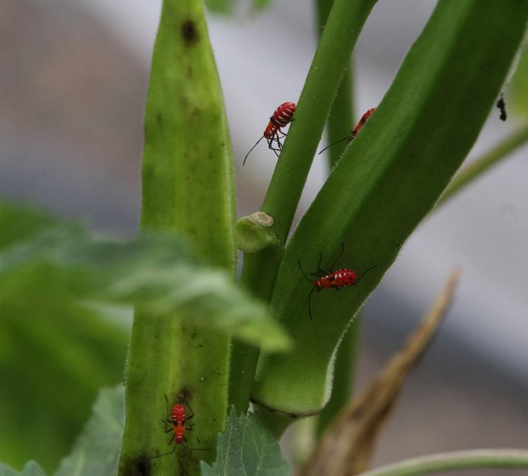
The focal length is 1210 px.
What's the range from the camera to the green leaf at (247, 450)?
25.2 cm.
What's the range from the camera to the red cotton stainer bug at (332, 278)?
26.0 cm.
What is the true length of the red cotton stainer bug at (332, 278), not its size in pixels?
1.4 cm.
